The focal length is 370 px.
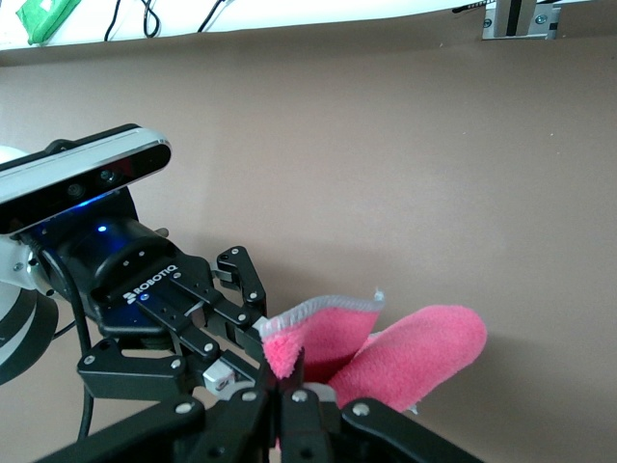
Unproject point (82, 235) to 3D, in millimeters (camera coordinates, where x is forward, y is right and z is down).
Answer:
(249, -154, 2)

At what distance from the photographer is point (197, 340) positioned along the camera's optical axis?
220 millimetres

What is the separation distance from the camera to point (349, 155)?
1.748 feet

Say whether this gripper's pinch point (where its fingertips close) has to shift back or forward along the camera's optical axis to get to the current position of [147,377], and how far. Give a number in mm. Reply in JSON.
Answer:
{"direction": "forward", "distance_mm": 45}

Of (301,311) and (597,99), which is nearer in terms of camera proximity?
(301,311)

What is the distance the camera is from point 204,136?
644 millimetres

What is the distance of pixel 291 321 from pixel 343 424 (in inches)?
1.77

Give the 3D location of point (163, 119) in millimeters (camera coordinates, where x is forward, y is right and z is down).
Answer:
(689, -274, -211)

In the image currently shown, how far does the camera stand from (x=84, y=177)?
0.220 meters

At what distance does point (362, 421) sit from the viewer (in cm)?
10.4

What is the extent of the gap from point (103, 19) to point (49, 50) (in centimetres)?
17.8

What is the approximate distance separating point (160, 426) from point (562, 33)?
56.3 centimetres

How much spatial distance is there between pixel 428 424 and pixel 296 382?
39.8 centimetres

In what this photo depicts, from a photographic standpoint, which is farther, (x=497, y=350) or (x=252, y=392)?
(x=497, y=350)

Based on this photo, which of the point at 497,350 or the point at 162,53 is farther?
the point at 162,53

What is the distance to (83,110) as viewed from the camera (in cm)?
78.8

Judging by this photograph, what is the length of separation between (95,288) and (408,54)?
1.580 feet

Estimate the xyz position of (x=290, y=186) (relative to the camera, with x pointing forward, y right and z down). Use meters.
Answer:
(0.566, -0.031, -0.070)

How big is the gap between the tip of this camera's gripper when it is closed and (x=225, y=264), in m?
0.139

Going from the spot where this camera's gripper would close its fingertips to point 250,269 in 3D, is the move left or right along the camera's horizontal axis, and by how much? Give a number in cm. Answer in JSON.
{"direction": "left", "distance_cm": 3.5}

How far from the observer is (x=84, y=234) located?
0.818ft

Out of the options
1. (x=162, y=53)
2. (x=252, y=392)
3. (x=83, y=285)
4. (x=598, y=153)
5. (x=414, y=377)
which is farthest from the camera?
(x=162, y=53)

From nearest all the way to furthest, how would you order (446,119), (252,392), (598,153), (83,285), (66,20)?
(252,392), (83,285), (598,153), (446,119), (66,20)

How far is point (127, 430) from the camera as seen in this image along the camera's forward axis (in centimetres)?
10.0

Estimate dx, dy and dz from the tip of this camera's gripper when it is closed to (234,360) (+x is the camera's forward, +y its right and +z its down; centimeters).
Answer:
(4.4, -3.2, 1.1)

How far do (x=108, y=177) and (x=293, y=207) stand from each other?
343mm

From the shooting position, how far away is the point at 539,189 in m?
0.433
